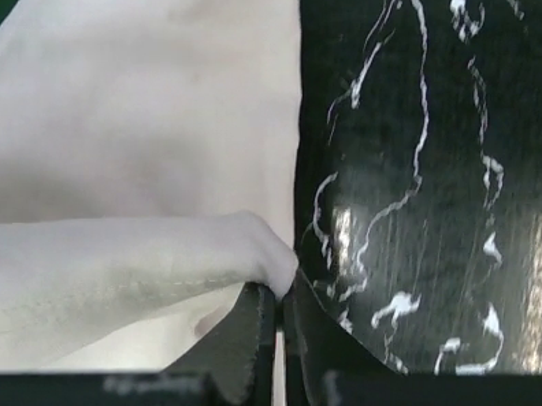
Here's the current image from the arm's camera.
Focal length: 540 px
- What distance separates the spot at [294, 49] from the camera in cm? Leave out the unit.
= 22.4
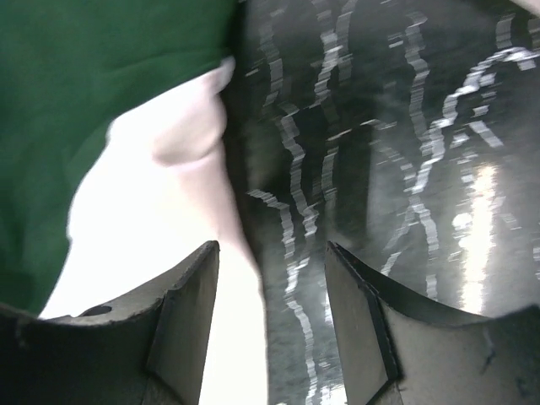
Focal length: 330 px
- What distance separates the spot at [440, 99] from the camera in cm? Leave out the unit.
= 15.8
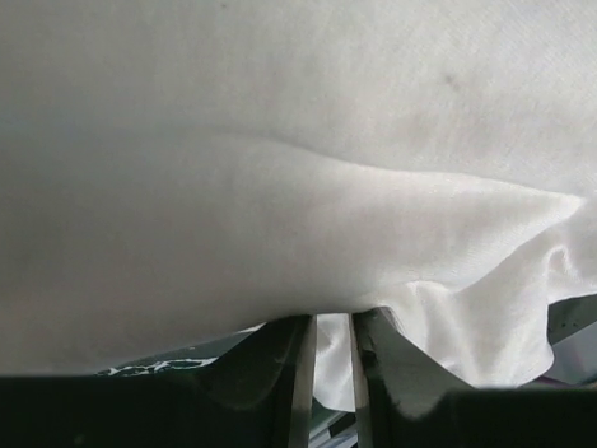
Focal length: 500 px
- What distance separates the spot at [325, 150] from the camera in cm? Leave out the unit.
= 9.8
